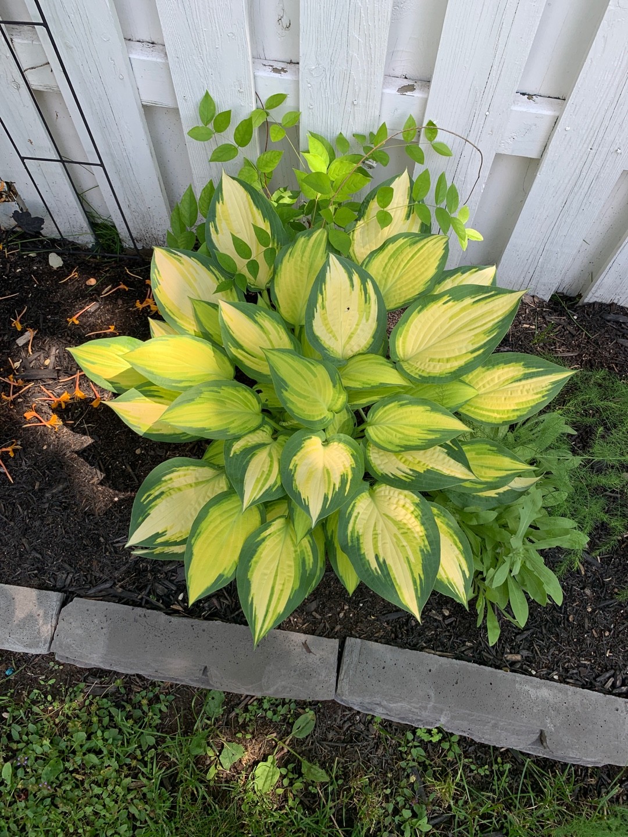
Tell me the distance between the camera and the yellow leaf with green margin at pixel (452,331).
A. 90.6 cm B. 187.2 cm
A
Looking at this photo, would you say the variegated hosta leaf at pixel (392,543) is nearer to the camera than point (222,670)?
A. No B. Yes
B
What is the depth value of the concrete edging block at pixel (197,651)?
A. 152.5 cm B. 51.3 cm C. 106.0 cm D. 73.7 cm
C
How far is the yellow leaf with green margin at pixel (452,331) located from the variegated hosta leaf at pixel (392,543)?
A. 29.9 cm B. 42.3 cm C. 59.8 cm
A
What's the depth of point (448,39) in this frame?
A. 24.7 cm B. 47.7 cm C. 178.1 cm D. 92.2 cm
D
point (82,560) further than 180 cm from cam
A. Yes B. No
B
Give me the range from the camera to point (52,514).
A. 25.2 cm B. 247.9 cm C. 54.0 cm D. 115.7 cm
D
